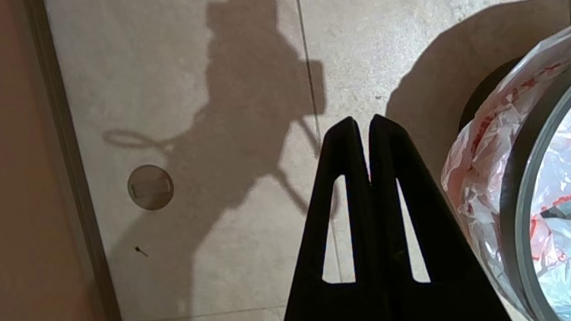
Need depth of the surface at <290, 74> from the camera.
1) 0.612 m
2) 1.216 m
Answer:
1) 0.612 m
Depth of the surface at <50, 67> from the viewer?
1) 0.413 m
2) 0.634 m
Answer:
2) 0.634 m
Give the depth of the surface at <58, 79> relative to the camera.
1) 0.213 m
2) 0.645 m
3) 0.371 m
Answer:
2) 0.645 m
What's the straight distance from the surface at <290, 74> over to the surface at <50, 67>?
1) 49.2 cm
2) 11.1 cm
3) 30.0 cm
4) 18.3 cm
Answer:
3) 30.0 cm
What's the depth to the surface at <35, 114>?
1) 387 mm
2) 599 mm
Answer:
2) 599 mm
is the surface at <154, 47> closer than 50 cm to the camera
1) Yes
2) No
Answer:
2) No
